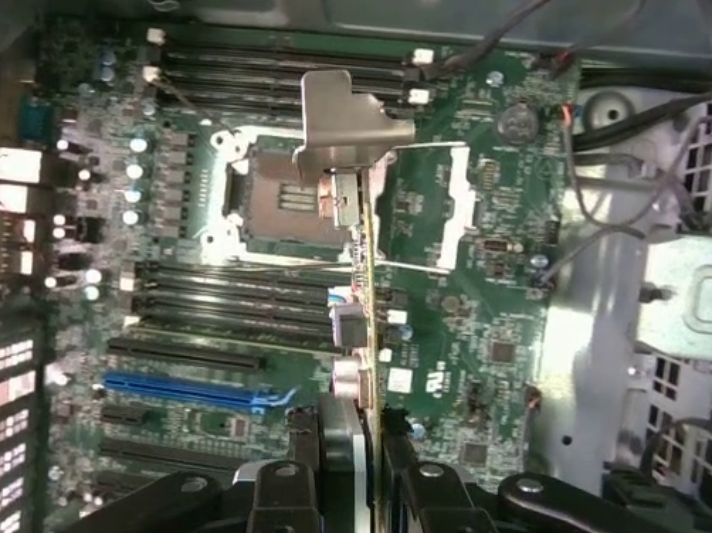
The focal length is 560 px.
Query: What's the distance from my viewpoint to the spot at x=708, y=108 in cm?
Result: Approximately 29.8 centimeters
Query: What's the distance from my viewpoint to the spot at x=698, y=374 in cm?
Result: Approximately 27.7 centimeters
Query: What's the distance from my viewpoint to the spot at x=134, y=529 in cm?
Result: Approximately 8.5 centimeters
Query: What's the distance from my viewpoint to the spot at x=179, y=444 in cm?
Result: Approximately 31.9 centimeters
